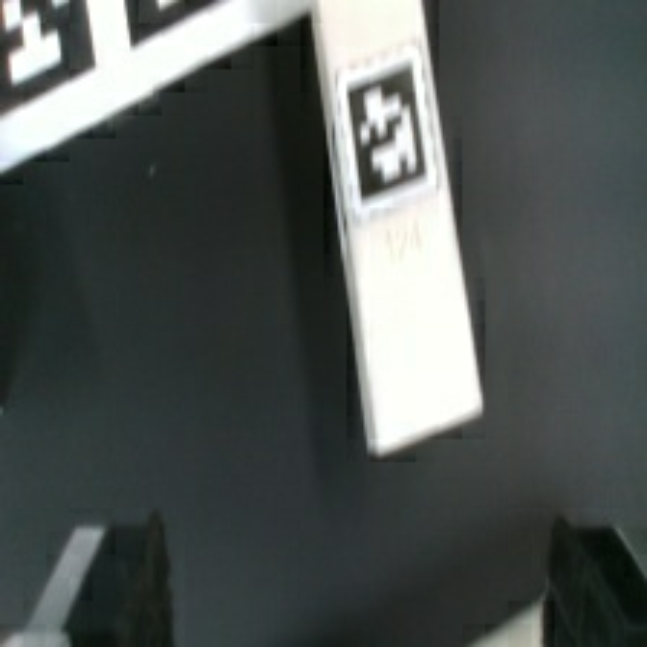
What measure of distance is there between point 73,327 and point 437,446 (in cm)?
12.8

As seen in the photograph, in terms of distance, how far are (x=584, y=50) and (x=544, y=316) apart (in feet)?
0.192

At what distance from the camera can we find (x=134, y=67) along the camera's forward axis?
167mm

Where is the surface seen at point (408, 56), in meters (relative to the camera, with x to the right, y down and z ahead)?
(0.024, -0.044, 0.136)

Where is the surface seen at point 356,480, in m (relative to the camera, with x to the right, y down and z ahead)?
(0.010, 0.031, 0.155)

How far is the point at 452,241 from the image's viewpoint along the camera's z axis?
13.2 cm

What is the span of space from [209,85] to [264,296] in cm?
4.8

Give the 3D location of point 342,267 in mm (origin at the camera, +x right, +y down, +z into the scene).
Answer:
(5, -10, 161)

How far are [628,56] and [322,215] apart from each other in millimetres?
118

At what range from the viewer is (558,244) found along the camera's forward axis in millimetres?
162

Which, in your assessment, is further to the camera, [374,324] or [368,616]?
[368,616]

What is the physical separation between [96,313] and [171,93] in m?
0.051

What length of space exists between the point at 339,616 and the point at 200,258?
0.084 m

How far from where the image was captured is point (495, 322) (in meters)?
0.160

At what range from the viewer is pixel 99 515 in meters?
0.154

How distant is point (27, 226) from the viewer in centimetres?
16.2

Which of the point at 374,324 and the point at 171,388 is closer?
the point at 374,324

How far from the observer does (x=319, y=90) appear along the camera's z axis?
166 mm

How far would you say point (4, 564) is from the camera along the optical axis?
0.152 m

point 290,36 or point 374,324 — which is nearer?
point 374,324

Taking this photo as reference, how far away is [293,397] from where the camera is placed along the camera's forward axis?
157 mm
